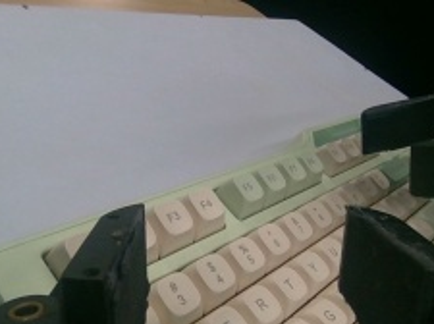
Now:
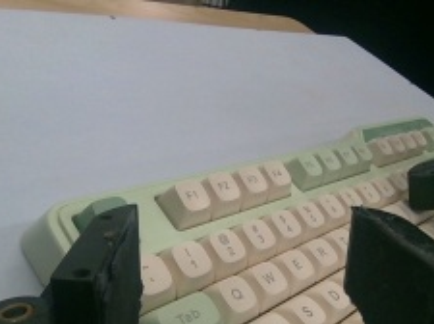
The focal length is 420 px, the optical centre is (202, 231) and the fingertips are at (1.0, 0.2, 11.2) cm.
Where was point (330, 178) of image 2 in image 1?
[277, 198]
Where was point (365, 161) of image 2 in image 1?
[315, 173]
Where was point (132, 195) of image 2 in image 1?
[5, 256]
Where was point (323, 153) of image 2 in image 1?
[264, 170]
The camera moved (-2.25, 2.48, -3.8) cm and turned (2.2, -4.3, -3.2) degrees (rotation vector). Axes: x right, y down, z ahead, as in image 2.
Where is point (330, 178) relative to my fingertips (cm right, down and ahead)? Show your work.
In image 1: (277, 198)
Lens distortion: small
Corrected for the turn = (277, 198) rotated by (-2.2, 4.3, 3.2) degrees = (311, 219)
Shift in y = 219 − 178 = 41 px
Pixels from centre = 219 − 231 = -12 px
Depth = (focal length × move down − pixels from centre × move ahead) / shift = (420 × 2.48 − (-12) × (-3.8)) / 41 = (1041.6 − 45.6) / 41 = 996 / 41 = 24.3 cm
Right of the camera = (x − centre x) × depth / focal length = (330 − 202) × 24.3 / 420 = 7.4 cm
Down from the camera = (y − centre y) × depth / focal length = (178 − 231) × 24.3 / 420 = -3.1 cm
From the fingertips = (right, down, depth) − fingertips = (7.4, -3.1, 24.3) − (1.0, 0.2, 11.2) = (6.4, -3.3, 13.1) cm
Between the fingers? no
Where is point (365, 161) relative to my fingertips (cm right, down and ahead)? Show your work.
In image 1: (315, 173)
Lens distortion: small
Corrected for the turn = (315, 173) rotated by (-2.2, 4.3, 3.2) degrees = (352, 196)
Shift in y = 196 − 161 = 35 px
Pixels from centre = 196 − 231 = -35 px
Depth = (focal length × move down − pixels from centre × move ahead) / shift = (420 × 2.48 − (-35) × (-3.8)) / 35 = (1041.6 − 133) / 35 = 908.6 / 35 = 26.0 cm
Right of the camera = (x − centre x) × depth / focal length = (365 − 202) × 26.0 / 420 = 10.1 cm
Down from the camera = (y − centre y) × depth / focal length = (161 − 231) × 26.0 / 420 = -4.3 cm
From the fingertips = (right, down, depth) − fingertips = (10.1, -4.3, 26.0) − (1.0, 0.2, 11.2) = (9.1, -4.5, 14.8) cm
Between the fingers? no
